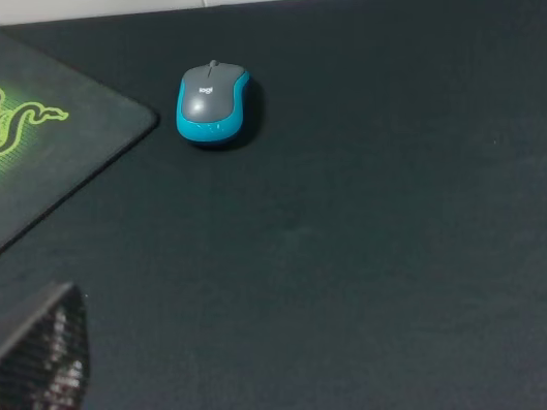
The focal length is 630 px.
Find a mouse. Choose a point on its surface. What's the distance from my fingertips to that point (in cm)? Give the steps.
Where the fingertips would meet: at (318, 320), depth ≈ 12.0 cm
Mouse: at (212, 90), depth ≈ 50.1 cm
Ahead = object depth - fingertip depth = 50.1 - 12.0 = 38.1 cm
Right of the fingertips ≈ -7.6 cm
Down from the fingertips ≈ -8.8 cm
Distance = sqrt(ahead^2 + right^2 + down^2) = sqrt(38.1^2 + (-7.6)^2 + (-8.8)^2) = 39.8 cm
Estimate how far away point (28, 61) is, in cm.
60.4
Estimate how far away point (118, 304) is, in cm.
41.5
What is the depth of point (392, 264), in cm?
41.8
